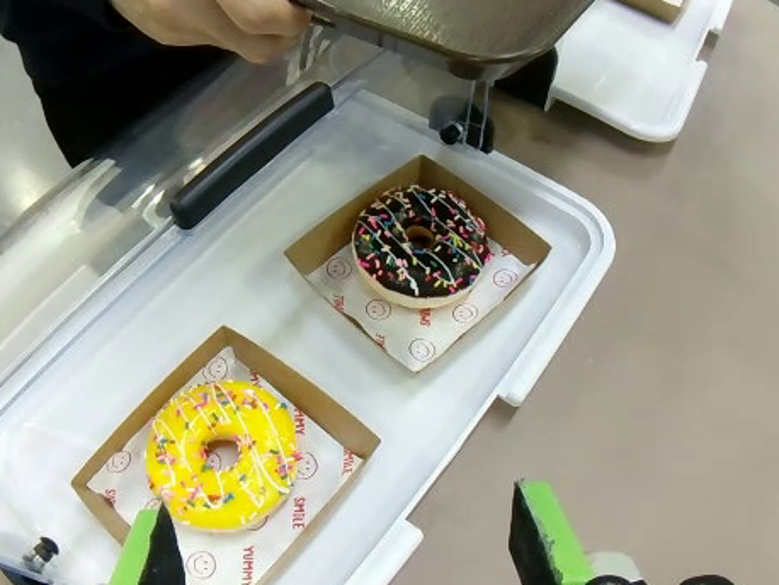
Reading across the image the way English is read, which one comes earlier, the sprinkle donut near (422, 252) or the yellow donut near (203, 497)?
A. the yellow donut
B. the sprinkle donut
A
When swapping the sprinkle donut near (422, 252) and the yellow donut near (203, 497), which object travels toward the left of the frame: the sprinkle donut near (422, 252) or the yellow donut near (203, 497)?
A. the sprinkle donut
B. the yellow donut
A
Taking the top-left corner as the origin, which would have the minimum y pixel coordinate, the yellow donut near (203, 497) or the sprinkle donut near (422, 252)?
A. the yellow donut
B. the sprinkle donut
B
